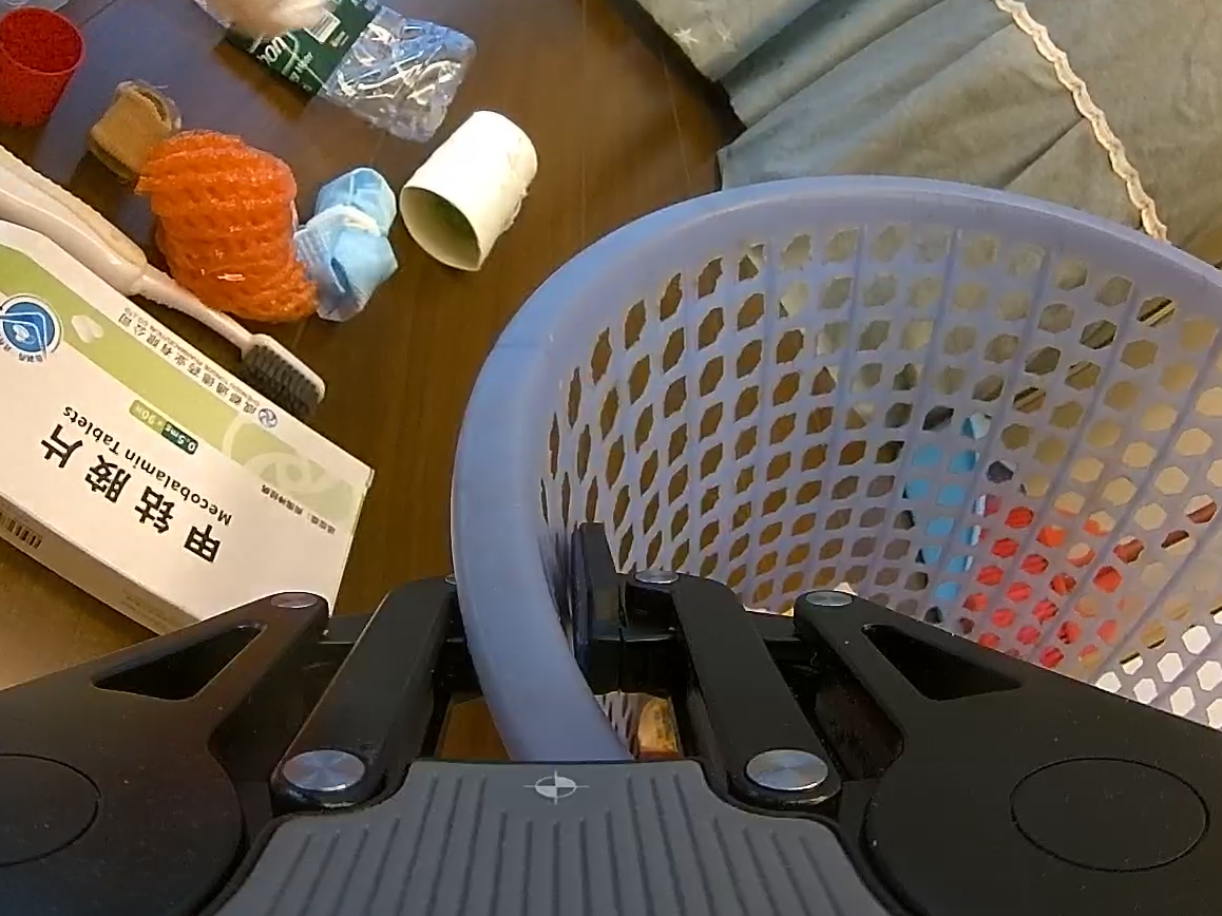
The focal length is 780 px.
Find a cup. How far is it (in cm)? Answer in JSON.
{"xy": [459, 202], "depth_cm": 38.5}
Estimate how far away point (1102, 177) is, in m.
0.568
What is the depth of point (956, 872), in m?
0.041
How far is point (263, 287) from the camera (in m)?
0.286
